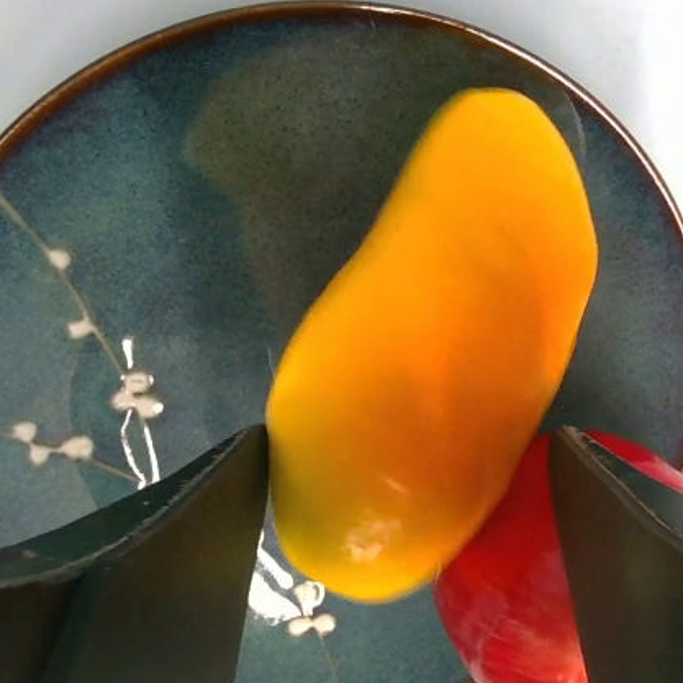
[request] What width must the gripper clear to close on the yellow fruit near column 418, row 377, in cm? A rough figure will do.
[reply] 6 centimetres
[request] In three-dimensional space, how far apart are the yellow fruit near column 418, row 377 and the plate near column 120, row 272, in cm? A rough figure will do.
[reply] 9 centimetres
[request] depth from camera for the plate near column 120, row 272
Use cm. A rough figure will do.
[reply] 16 centimetres
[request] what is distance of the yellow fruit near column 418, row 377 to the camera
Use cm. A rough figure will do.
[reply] 13 centimetres
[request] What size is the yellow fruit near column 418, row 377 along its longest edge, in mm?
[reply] 112 millimetres
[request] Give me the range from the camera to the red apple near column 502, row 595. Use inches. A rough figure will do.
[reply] 6 inches
